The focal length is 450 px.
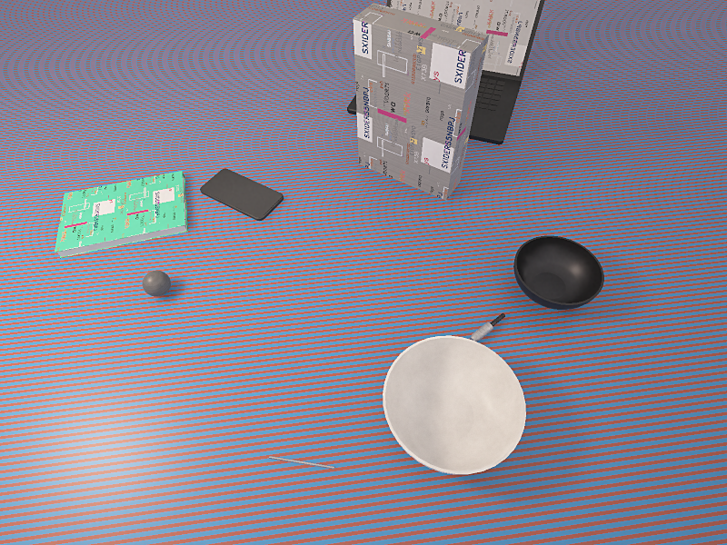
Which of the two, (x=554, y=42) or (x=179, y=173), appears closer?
(x=179, y=173)

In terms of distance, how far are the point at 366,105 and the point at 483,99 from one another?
337 mm

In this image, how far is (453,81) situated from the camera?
0.630 m

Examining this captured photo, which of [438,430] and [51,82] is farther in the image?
[51,82]

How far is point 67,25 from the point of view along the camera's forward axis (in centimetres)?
121.9

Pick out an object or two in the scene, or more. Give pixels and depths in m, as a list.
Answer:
- plug (485,329): 0.635 m
- ball (156,283): 0.667 m
- bowl (453,405): 0.581 m

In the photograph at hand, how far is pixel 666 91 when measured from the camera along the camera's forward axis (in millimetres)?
982

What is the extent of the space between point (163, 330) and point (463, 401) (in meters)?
0.437

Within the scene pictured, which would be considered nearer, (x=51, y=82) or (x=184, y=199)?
(x=184, y=199)

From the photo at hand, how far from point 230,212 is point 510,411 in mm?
555

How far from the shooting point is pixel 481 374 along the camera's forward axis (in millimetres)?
586

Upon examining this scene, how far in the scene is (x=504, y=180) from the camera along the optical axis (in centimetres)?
83.0

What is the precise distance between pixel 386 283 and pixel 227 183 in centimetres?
36.2

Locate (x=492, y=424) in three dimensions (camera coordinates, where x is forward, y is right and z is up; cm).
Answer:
(55.7, 15.9, -18.7)

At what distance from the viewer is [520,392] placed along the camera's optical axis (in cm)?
53.4

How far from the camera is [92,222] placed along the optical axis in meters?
0.769

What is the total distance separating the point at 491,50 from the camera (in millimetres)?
986

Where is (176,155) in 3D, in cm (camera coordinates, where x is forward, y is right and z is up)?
(89.1, -36.8, 23.0)
